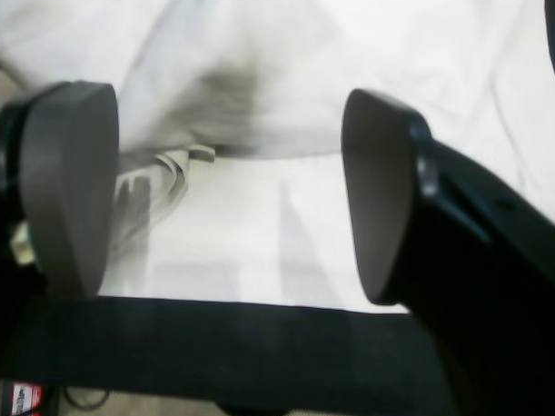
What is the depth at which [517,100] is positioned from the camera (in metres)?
0.225

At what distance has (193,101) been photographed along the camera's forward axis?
6.45 inches

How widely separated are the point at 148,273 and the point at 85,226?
0.426ft

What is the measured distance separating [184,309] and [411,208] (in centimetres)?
15.8

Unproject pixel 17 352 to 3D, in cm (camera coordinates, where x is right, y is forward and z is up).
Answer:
(-11.3, 21.2, -6.3)

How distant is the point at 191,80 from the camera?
0.158 meters

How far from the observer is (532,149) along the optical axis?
9.10 inches

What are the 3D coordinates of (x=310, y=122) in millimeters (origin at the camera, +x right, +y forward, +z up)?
(11, 177, 31)

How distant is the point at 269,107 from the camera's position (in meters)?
0.169

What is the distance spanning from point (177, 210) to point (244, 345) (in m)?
0.067

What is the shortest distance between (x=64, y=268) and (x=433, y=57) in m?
0.179

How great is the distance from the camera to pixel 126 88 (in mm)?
172

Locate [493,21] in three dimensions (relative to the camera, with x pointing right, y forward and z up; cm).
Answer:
(8.9, 21.1, 7.8)

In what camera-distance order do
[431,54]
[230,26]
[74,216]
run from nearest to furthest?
[74,216]
[230,26]
[431,54]

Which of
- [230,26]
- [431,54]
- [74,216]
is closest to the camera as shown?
[74,216]

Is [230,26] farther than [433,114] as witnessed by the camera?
No

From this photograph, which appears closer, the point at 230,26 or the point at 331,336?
the point at 230,26

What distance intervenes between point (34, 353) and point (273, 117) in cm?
14.7

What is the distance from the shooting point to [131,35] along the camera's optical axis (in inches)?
7.02

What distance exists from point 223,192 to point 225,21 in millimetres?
84

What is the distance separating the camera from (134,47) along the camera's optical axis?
0.178 metres

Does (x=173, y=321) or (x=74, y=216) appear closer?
(x=74, y=216)

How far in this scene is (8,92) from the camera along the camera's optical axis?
0.194 metres
